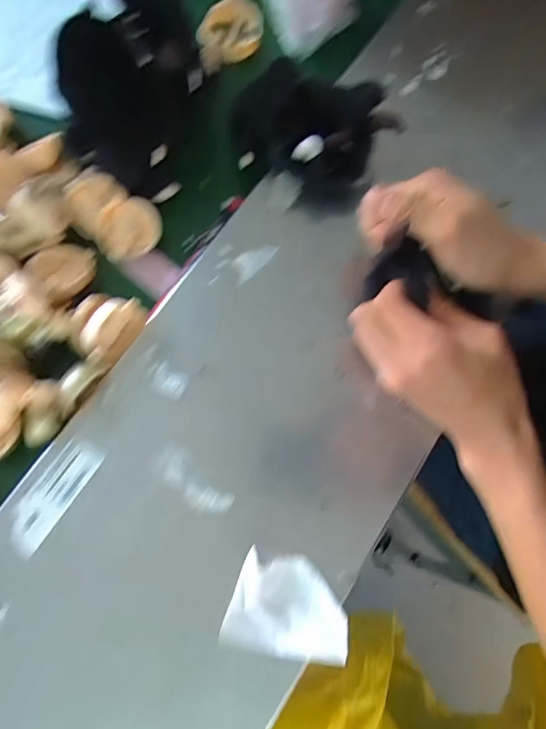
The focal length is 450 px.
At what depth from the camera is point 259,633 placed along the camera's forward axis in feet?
1.001

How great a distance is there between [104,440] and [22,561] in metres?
0.099

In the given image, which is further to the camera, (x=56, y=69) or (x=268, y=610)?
(x=56, y=69)

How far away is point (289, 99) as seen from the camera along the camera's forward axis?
1.163ft

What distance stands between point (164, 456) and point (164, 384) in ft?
0.181

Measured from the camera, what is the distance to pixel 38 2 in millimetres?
459

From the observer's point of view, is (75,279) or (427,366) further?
(75,279)

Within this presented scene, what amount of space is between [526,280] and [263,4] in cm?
37.0

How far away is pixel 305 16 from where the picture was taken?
440 millimetres

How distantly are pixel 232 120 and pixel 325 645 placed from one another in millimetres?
405

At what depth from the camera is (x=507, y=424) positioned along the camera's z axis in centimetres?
29.9

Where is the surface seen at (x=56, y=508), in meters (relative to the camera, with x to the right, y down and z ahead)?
(-0.158, 0.105, 0.332)

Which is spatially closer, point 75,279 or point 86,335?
point 86,335

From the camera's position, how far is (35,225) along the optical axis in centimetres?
38.0

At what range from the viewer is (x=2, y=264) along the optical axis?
0.366 meters

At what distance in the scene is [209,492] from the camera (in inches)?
13.10

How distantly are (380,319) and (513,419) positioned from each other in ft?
0.359

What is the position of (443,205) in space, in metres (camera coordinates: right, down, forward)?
(0.110, -0.103, 0.294)

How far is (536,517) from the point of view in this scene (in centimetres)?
29.6

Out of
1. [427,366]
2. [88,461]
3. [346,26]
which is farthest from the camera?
[346,26]

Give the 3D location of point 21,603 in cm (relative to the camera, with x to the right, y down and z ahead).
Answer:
(-17.8, 16.9, 32.3)

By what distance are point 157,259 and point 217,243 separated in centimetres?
6.3

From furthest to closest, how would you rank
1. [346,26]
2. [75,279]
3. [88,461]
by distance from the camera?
[346,26], [75,279], [88,461]
